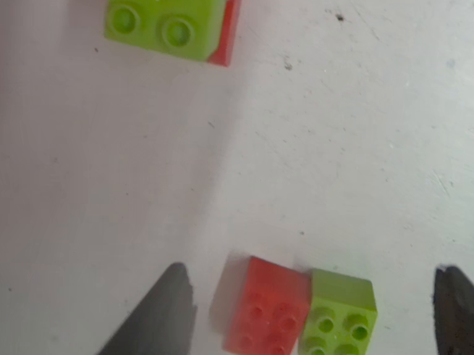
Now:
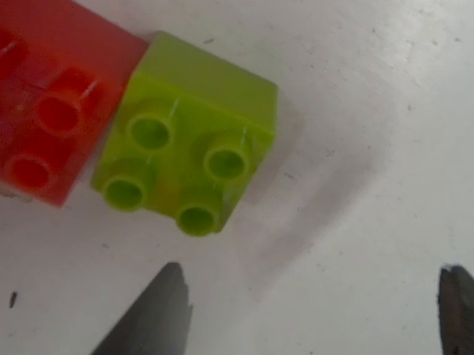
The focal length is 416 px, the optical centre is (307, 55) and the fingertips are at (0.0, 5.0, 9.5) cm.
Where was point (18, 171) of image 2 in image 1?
[272, 352]
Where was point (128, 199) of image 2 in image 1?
out of view
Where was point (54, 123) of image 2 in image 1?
[287, 328]
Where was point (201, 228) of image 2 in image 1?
out of view
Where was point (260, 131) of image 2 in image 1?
[371, 313]
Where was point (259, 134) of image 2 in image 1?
[371, 315]
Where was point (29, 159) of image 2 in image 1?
[276, 346]
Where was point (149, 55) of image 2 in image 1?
[314, 284]
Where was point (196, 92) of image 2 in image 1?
[340, 301]
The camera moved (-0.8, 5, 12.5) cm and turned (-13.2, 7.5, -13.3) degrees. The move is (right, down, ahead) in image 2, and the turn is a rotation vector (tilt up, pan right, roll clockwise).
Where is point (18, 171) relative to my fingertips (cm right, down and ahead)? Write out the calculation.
Same point in image 1: (272, 352)
Lens distortion: small
With the camera's turn undone = (272, 352) rotated by (13.2, -7.5, 13.3) degrees = (173, 213)
Disparity in x = 173 - 18 = 155 px
Pixels from centre = 173 - 307 = -134 px
Depth = (focal length * move right - pixels from centre * move ahead) / disparity = (416 * (-0.8) - (-134) * 12.5) / 155 = (-332.8 - (-1675)) / 155 = 1342.2 / 155 = 8.7 cm
Right of the camera = (x - centre x) * depth / focal length = (18 - 307) * 8.7 / 416 = -6.0 cm
Down from the camera = (y - centre y) * depth / focal length = (171 - 55) * 8.7 / 416 = 2.4 cm
From the fingertips = (right, down, depth) - fingertips = (-6.0, 2.4, 8.7) - (0.0, 5.0, 9.5) = (-6.0, -2.6, -0.8) cm
Between the fingers? no
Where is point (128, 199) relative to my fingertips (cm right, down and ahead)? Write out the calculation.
Same point in image 1: out of view, so can't triangulate
Estimated depth ≈ 8.9 cm
Right of the camera ≈ -3.8 cm
Down from the camera ≈ 2.9 cm
From the fingertips = (right, down, depth) - fingertips = (-3.8, 2.9, 8.9) - (0.0, 5.0, 9.5) = (-3.8, -2.1, -0.6) cm
Between the fingers? no
